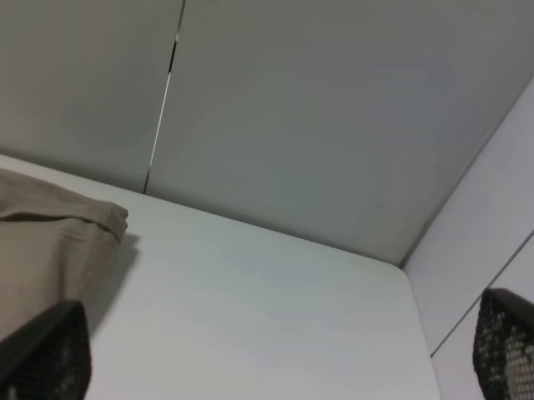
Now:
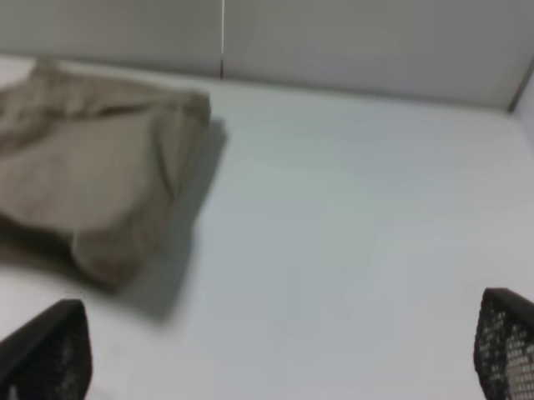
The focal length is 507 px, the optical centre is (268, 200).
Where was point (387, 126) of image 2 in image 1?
[293, 264]
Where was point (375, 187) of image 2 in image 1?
[272, 326]
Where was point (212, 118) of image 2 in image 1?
[126, 232]
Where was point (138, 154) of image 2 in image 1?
[40, 271]
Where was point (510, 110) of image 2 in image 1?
[401, 266]
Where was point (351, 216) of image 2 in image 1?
[245, 355]
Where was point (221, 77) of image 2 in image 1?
[144, 189]
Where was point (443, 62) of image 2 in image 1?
[349, 214]
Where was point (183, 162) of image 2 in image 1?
[86, 281]
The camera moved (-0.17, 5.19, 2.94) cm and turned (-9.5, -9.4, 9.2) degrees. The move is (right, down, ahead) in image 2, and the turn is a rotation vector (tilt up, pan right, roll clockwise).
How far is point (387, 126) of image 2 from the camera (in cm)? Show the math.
Same point in image 1: (293, 264)
Lens distortion: small
Without the rotation = (293, 264) rotated by (9.5, 9.4, -9.2) degrees = (381, 169)
Shift in y = 169 - 126 = 43 px
Pixels from centre = 169 - 200 = -31 px
Depth = (focal length × move down - pixels from centre × move ahead) / shift = (507 × 5.19 - (-31) × 2.94) / 43 = (2631.33 - (-91.14)) / 43 = 2722.47 / 43 = 63.3 cm
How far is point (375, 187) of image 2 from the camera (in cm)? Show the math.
Same point in image 1: (272, 326)
Lens distortion: small
Without the rotation = (272, 326) rotated by (9.5, 9.4, -9.2) degrees = (368, 232)
Shift in y = 232 - 187 = 45 px
Pixels from centre = 232 - 200 = 32 px
Depth = (focal length × move down - pixels from centre × move ahead) / shift = (507 × 5.19 - 32 × 2.94) / 45 = (2631.33 - 94.08) / 45 = 2537.25 / 45 = 56.4 cm
